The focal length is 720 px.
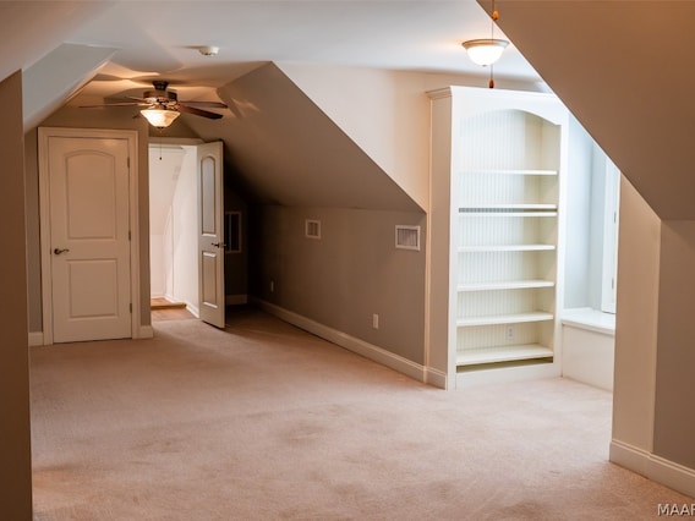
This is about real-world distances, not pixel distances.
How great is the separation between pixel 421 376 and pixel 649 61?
3.49m

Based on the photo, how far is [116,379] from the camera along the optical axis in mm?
5793

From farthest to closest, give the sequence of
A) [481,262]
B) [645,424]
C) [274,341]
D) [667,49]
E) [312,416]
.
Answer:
1. [274,341]
2. [481,262]
3. [312,416]
4. [645,424]
5. [667,49]

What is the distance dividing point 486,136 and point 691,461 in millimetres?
3023

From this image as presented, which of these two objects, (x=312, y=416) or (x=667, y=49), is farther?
(x=312, y=416)

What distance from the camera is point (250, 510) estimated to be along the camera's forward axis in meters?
3.41

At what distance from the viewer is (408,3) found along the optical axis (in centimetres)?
360

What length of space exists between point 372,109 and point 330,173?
1036 millimetres

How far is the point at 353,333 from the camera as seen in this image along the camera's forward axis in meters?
6.91

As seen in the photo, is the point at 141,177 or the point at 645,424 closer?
the point at 645,424

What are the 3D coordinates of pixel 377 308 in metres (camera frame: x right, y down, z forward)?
(0.27, 0.43, 6.47)

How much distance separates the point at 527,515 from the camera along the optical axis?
3.38 metres

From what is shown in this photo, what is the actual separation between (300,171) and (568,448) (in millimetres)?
3855

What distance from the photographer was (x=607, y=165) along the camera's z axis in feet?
20.4

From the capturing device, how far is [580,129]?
248 inches

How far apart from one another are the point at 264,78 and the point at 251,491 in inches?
129

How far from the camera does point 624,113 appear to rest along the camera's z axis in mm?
3162

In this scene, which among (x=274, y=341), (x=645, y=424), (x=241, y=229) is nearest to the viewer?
(x=645, y=424)

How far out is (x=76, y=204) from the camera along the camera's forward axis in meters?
7.22

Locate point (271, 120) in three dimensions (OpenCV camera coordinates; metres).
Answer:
(-0.68, -1.24, 6.36)

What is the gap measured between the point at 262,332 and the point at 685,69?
5.76 meters

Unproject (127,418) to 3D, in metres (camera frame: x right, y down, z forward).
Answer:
(-1.46, 1.06, 4.80)
